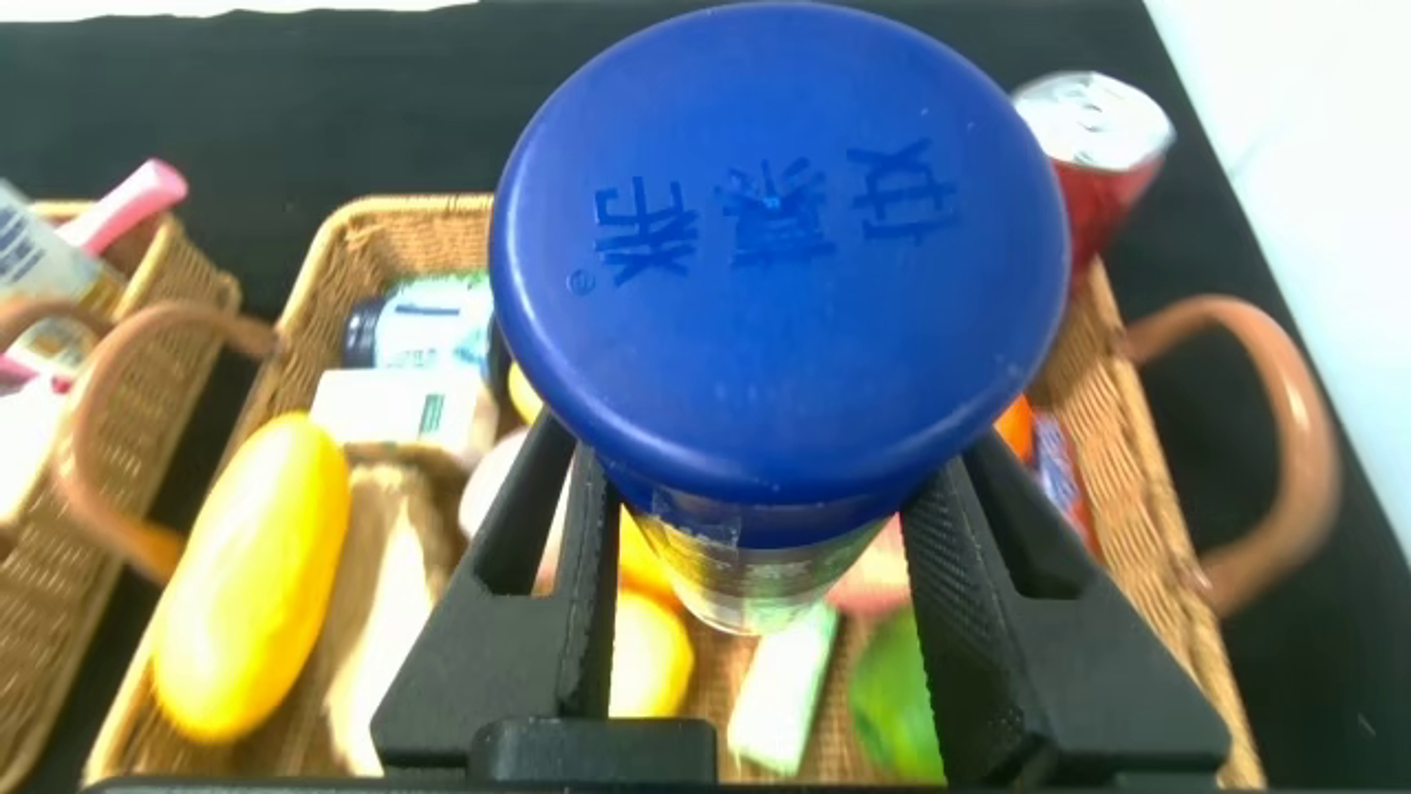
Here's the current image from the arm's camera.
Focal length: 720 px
What's the minimum gripper opening that fits around the cap seen at <781, 239>?
5.4cm
Need depth of the cap seen at <781, 239> from the camera.
6.6cm
